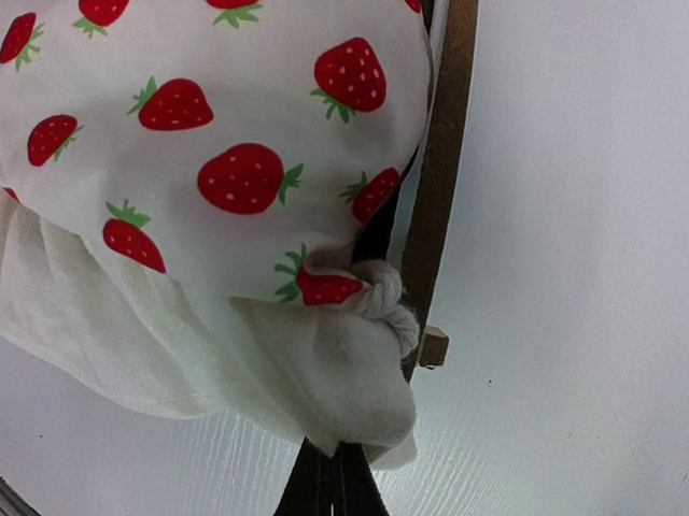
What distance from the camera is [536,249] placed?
0.19 meters

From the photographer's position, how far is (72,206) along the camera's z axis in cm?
6.7

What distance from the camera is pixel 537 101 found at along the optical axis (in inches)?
7.55

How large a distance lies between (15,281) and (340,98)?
154 millimetres

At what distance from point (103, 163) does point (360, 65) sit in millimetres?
60

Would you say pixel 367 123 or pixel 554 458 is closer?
pixel 367 123

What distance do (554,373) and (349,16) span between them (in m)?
0.20

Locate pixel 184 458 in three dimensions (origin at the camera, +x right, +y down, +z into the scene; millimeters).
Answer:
(-104, 137, 214)

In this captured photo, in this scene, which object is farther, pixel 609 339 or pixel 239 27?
pixel 609 339

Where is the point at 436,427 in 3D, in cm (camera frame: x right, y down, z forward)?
(5.6, 9.5, 19.0)

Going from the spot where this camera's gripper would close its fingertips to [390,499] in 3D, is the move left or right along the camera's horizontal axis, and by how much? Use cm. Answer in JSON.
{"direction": "right", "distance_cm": 3.3}

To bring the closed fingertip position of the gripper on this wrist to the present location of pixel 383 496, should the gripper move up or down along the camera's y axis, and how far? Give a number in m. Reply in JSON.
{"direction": "down", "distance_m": 0.091}

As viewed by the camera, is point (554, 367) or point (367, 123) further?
point (554, 367)

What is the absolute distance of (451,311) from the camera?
193 millimetres

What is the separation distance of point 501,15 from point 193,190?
0.805 ft

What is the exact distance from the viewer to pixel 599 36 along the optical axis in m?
0.19

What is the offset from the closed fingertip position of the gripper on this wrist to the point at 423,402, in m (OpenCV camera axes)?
(0.049, 0.028, 0.099)

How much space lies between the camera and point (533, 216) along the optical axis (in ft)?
0.62

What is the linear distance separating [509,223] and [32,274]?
235 millimetres

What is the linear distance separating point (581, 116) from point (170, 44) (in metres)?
0.23

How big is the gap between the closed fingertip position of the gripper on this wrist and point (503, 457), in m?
0.15

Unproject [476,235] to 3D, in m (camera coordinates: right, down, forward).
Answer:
(0.077, -0.013, 0.194)

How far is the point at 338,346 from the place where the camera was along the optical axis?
8.3 centimetres

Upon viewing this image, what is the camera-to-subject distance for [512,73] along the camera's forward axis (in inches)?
7.70

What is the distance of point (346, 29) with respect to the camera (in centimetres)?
7.1
